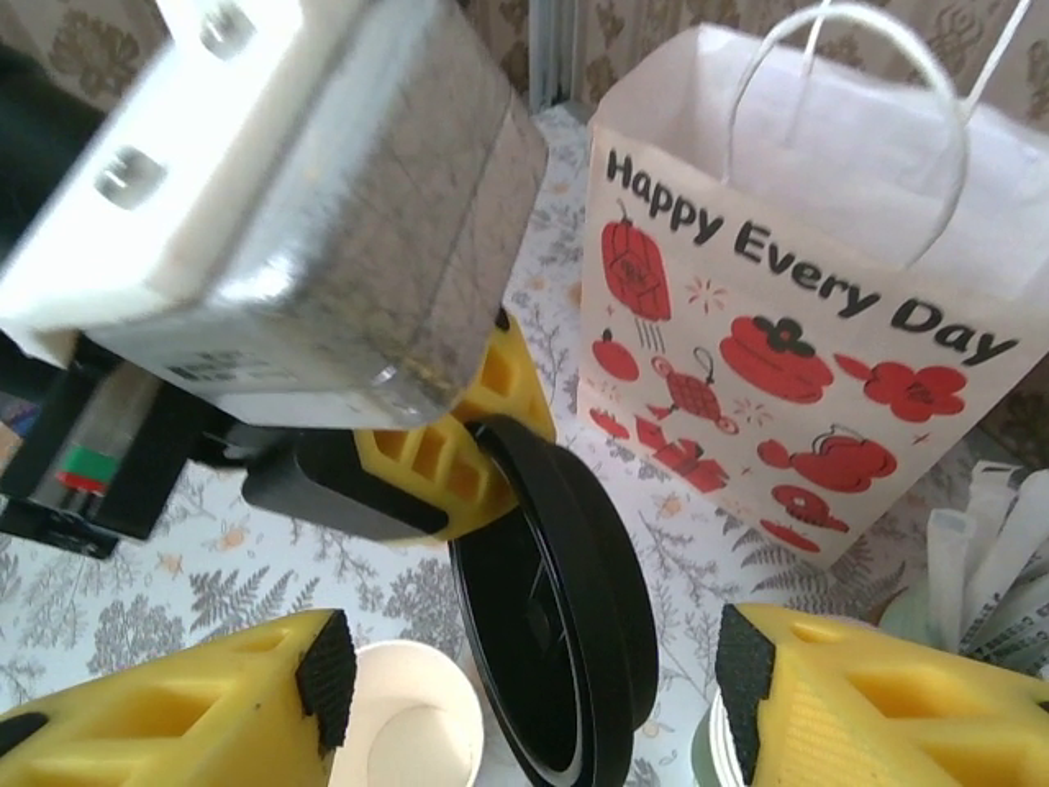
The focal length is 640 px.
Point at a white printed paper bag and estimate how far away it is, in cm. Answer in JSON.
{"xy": [813, 302], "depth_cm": 27.3}
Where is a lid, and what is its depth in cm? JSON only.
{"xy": [577, 599], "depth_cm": 11.4}
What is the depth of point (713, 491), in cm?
44.6
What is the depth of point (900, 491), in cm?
33.5
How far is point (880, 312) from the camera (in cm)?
25.6
